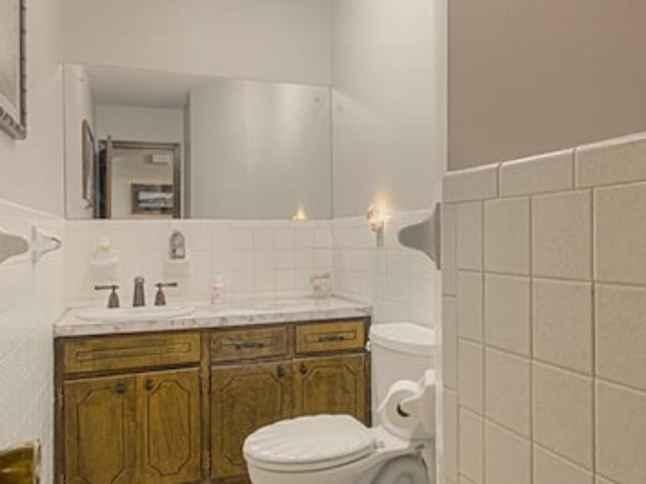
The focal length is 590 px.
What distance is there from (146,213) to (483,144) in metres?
2.40

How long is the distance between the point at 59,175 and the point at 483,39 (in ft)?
7.05

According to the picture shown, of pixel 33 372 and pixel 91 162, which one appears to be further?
pixel 91 162

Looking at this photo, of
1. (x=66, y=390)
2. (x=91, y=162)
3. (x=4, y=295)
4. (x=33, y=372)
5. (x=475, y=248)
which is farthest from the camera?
(x=91, y=162)

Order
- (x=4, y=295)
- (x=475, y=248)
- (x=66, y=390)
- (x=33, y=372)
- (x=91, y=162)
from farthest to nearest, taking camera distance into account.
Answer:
(x=91, y=162) > (x=66, y=390) > (x=33, y=372) > (x=4, y=295) > (x=475, y=248)

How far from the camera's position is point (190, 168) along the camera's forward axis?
3.11 m

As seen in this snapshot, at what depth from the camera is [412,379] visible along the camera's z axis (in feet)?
6.95

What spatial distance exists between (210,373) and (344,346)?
615 mm

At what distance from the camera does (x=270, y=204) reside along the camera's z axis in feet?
10.5

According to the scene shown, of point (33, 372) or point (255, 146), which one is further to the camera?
point (255, 146)

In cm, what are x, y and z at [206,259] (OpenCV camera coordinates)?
(-59, 9, 311)

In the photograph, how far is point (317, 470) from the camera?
1782mm

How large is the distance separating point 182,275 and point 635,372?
8.68 feet

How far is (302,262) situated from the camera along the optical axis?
3.24 metres

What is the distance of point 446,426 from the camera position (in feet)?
3.37

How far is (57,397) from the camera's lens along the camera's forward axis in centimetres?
237

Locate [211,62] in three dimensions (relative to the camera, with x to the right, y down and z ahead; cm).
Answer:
(-57, -93, 312)

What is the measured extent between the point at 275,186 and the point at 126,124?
0.80m

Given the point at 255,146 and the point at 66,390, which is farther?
the point at 255,146

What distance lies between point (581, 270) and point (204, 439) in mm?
2188

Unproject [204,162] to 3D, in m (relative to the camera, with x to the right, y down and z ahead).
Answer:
(-0.61, -0.41, 3.13)

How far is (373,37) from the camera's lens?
8.96 ft

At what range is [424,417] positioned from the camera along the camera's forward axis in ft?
5.72
